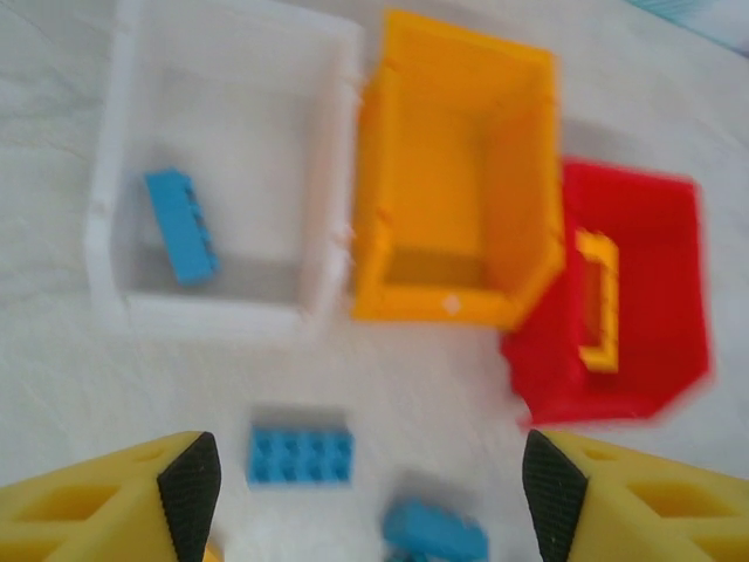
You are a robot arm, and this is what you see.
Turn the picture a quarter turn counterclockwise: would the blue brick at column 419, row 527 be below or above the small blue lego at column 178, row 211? above
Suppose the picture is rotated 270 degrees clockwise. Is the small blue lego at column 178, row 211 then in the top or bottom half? bottom
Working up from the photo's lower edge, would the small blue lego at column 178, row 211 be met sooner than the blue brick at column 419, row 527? no
